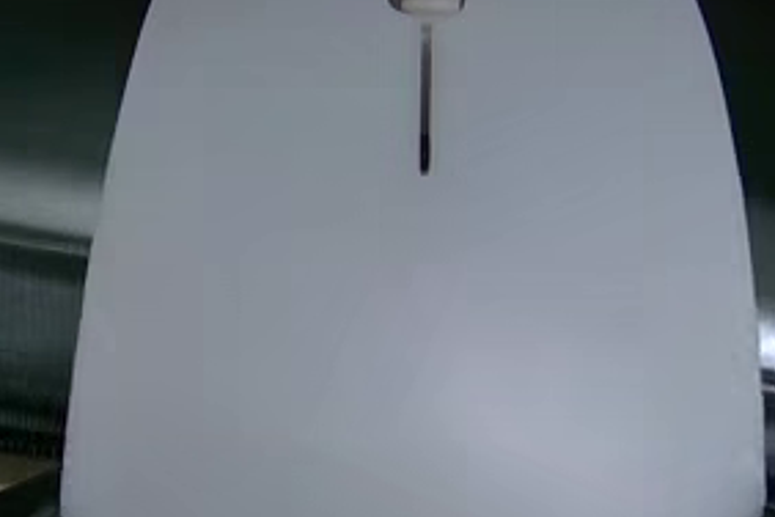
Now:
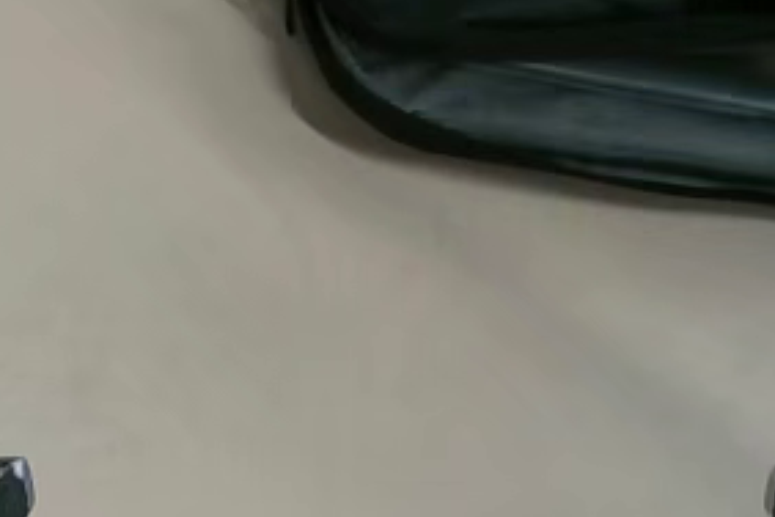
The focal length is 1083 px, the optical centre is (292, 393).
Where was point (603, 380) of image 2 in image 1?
out of view
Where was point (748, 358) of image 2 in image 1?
out of view
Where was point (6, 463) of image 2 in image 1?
out of view
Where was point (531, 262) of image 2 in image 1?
out of view
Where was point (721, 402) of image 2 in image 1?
out of view
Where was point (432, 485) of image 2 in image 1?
out of view
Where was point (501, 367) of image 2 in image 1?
out of view
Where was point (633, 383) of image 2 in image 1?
out of view
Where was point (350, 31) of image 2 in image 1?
out of view
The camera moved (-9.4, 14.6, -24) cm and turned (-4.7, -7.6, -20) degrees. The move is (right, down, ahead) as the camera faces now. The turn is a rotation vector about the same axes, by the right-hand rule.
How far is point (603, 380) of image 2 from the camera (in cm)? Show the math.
Same point in image 1: out of view, so can't triangulate
Estimated depth ≈ 29.3 cm
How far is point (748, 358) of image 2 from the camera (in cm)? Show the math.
Same point in image 1: out of view, so can't triangulate
Estimated depth ≈ 30.5 cm
